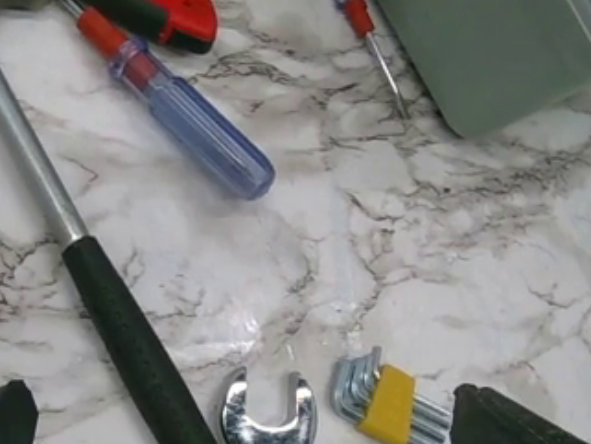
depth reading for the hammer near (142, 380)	26.5 cm
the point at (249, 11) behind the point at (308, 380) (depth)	4.7 cm
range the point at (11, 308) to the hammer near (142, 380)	5.6 cm
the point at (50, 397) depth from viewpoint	26.2 cm
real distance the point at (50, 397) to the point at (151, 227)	8.0 cm
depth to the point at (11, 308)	26.7 cm
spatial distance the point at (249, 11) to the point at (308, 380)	17.6 cm
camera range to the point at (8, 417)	13.1 cm
